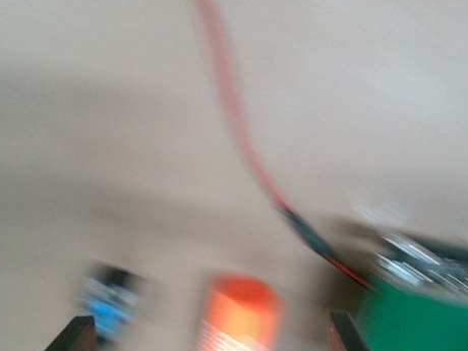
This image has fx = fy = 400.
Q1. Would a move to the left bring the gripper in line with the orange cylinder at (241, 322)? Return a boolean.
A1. False

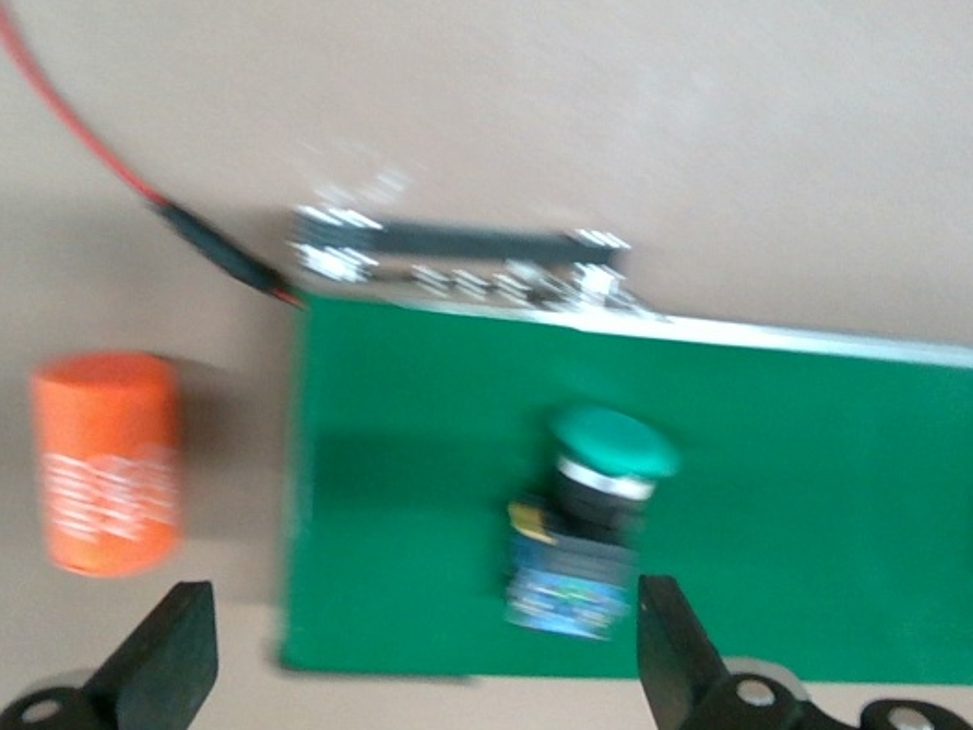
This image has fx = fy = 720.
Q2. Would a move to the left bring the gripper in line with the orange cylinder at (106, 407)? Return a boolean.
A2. True

